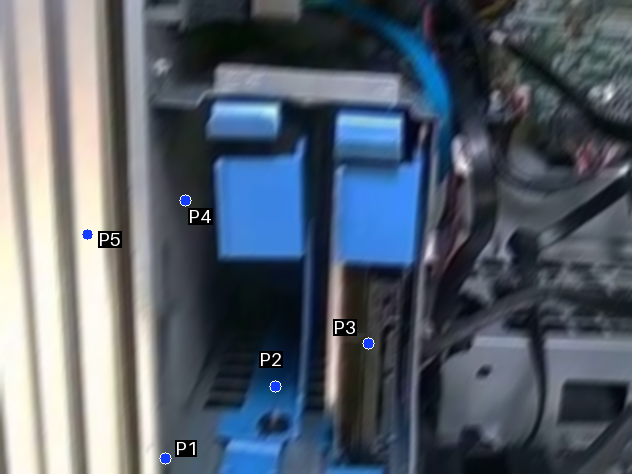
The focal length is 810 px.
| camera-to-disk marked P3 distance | 22.2 centimetres |
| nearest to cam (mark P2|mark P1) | Mark P1 |
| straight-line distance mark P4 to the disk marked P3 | 6.8 centimetres |
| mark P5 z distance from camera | 37.8 centimetres |
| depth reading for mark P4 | 24.1 centimetres |
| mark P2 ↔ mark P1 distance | 6.1 centimetres |
